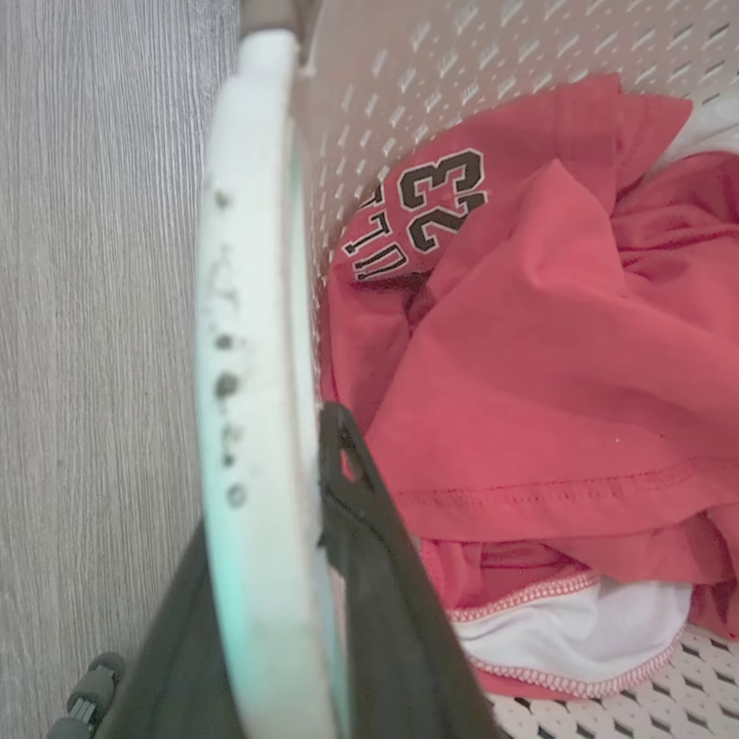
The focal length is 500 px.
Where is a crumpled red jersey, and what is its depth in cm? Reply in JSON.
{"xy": [637, 338], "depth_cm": 12.5}
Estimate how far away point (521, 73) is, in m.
0.158
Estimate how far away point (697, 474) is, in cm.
14.1
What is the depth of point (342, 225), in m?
0.171
